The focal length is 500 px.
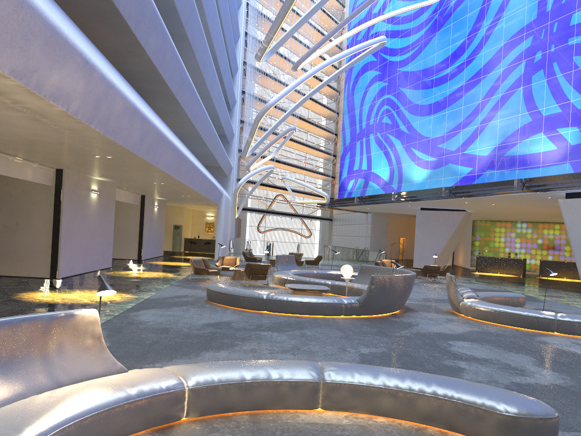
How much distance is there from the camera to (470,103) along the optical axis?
2714cm

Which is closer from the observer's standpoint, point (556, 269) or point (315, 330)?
point (315, 330)

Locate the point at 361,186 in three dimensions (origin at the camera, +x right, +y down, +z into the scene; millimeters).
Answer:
(5426, -3709, 38315)

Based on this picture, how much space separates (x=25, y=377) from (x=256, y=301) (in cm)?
733

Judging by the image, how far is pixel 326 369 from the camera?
5.23 meters

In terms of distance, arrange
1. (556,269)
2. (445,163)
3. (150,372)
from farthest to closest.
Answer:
(556,269) → (445,163) → (150,372)

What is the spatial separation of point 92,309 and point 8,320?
0.77m

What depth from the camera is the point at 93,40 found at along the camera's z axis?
1357 cm

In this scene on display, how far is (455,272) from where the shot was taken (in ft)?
103

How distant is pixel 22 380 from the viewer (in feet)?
13.2

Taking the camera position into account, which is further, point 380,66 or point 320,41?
point 380,66

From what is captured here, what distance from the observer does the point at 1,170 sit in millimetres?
12648

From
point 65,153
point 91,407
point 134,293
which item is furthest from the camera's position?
point 134,293

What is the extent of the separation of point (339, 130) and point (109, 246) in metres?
43.8

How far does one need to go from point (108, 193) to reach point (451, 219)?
22.1 meters

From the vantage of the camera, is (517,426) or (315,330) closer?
(517,426)

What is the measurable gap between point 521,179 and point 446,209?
12227mm

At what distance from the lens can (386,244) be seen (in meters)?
47.0

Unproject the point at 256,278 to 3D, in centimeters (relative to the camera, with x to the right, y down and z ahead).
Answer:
(-114, 146, 1695)

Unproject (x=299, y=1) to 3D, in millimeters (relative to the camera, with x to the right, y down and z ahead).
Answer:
(969, -24124, 52048)

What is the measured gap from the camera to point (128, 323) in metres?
9.21

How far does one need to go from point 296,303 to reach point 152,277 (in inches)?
330

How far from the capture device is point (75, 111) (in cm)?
786
